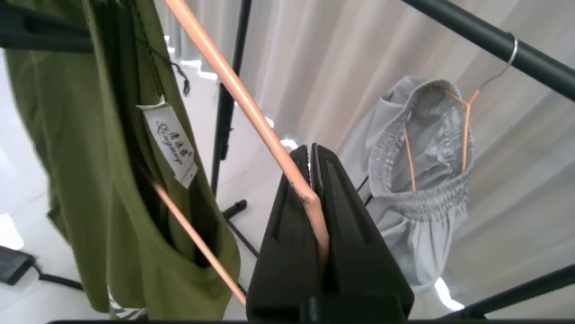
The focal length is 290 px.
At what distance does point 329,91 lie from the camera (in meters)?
1.335

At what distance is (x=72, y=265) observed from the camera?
3.392 feet

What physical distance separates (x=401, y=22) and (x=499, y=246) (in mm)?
855

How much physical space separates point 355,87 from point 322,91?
0.203 meters

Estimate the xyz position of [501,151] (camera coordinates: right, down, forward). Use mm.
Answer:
(679, -26, 902)

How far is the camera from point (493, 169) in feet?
3.089

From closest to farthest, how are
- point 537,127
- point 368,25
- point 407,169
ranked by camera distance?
point 407,169, point 537,127, point 368,25

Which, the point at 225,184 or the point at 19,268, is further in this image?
the point at 225,184

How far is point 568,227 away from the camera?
0.853 meters

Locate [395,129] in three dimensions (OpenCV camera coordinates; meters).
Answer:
(0.192, -0.054, 0.508)

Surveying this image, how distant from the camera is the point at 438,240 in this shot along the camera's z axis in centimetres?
36.7

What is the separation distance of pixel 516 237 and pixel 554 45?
2.036ft

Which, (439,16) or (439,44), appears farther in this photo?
(439,44)

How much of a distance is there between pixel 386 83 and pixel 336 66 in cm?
24.5

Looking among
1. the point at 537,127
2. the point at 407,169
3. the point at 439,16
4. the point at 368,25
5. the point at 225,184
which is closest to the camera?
the point at 439,16

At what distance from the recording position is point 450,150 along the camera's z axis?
1.347ft

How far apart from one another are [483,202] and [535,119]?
335 millimetres

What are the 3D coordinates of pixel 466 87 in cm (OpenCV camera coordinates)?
(57.8, -23.1, 92.0)

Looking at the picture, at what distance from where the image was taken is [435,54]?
0.936 metres

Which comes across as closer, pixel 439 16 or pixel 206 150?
pixel 439 16

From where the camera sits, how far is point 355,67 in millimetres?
1169

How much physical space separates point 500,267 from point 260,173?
3.592 ft

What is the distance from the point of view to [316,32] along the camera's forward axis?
4.036ft
